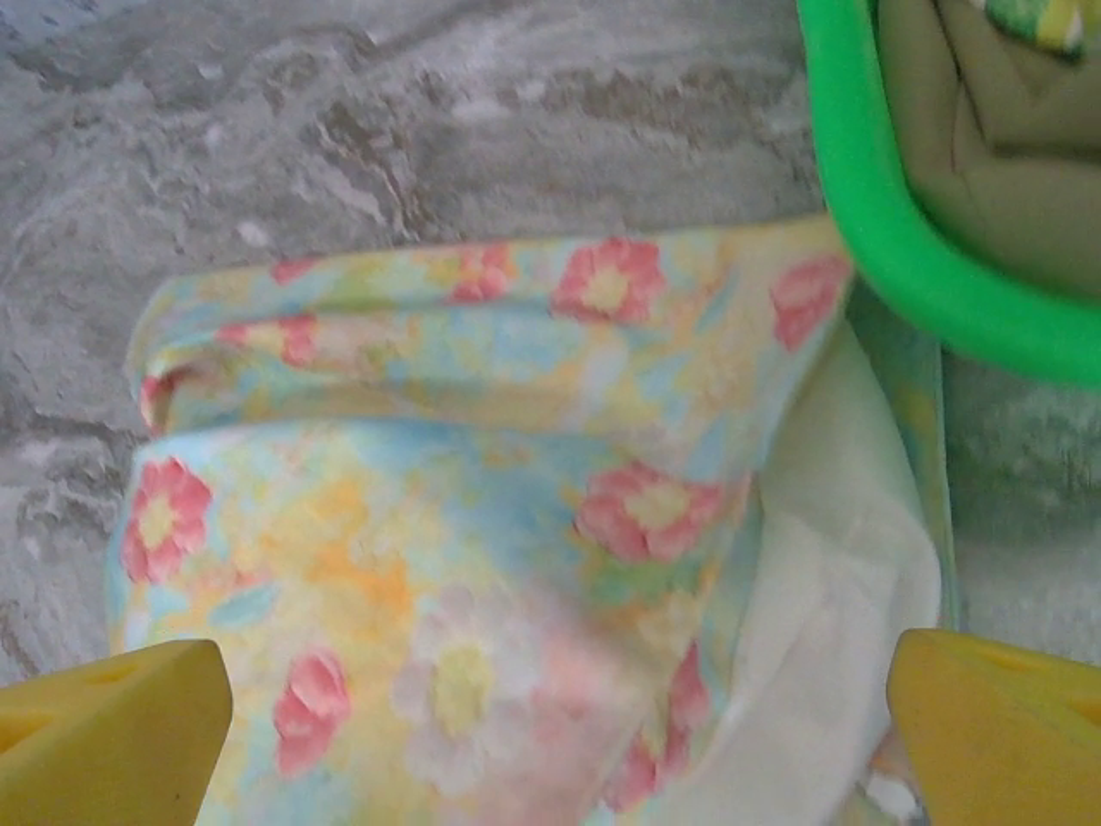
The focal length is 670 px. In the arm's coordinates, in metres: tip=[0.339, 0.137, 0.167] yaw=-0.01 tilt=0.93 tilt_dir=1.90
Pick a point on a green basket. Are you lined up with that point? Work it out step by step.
Green basket: pixel (988, 317)
Spot straight below the gripper: (695, 684)
Gap right in the picture ≈ 0.074 m
Gap up in the picture ≈ 0.066 m
Picture right, in the arm's axes = (cos(yaw), sin(yaw)) = (cos(-0.01), sin(-0.01)) = (1.000, -0.010)
Picture up, in the arm's axes = (-sin(yaw), cos(yaw)) = (0.010, 1.000)
Move = gap right · picture right + gap up · picture up = 0.074 · (1.000, -0.010) + 0.066 · (0.010, 1.000) = (0.075, 0.065) m
Goal = tip + move = (0.339, 0.137) + (0.075, 0.065) = (0.414, 0.202) m
Length of the move = √(0.075² + 0.065²) = 0.099 m
Lined up (within 0.02 m)? 0.099 ≥ 0.02, so no
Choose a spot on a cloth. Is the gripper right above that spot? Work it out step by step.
Cloth: pixel (449, 491)
Spot straight below the gripper: (695, 684)
Gap right in the picture ≈ -0.070 m
Gap up in the picture ≈ 0.056 m
Picture right, in the arm's axes = (cos(yaw), sin(yaw)) = (cos(-0.01), sin(-0.01)) = (1.000, -0.010)
Picture up, in the arm's axes = (-sin(yaw), cos(yaw)) = (0.010, 1.000)
Move = gap right · picture right + gap up · picture up = -0.070 · (1.000, -0.010) + 0.056 · (0.010, 1.000) = (-0.069, 0.057) m
Goal = tip + move = (0.339, 0.137) + (-0.069, 0.057) = (0.270, 0.194) m
Length of the move = √((-0.069)² + 0.057²) = 0.089 m
Lined up (within 0.02 m)? 0.089 ≥ 0.02, so no
